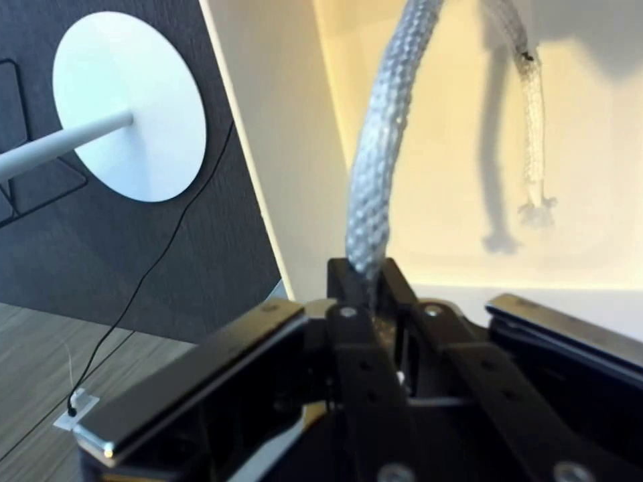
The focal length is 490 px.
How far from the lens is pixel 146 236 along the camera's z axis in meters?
1.83

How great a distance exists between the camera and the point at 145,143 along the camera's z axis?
159.1 centimetres

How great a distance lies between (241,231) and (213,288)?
30.5cm

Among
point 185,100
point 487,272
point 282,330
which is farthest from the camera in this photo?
point 185,100

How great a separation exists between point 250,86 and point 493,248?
28.0 cm

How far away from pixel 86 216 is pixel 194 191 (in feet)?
1.92

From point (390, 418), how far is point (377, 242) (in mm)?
79

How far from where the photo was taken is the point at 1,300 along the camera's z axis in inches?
97.27

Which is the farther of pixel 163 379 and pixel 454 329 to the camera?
pixel 454 329

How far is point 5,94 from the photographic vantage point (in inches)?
69.11

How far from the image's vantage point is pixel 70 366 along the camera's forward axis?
1949 millimetres

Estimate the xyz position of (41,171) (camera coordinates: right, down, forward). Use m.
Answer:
(-1.119, -0.281, 1.881)

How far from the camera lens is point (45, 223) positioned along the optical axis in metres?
2.03

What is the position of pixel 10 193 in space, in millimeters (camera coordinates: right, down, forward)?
(-1345, -205, 2022)

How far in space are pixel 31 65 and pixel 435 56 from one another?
1700 mm

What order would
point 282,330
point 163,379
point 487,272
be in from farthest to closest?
point 487,272, point 282,330, point 163,379

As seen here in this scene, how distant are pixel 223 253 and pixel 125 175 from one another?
446 millimetres

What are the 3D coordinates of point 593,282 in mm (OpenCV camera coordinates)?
(251, 38, 478)

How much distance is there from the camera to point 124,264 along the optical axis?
1949 millimetres

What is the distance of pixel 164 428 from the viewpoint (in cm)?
8.8

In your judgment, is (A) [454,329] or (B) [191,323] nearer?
(A) [454,329]

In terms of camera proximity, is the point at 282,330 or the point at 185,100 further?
the point at 185,100

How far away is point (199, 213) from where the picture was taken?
5.479 ft
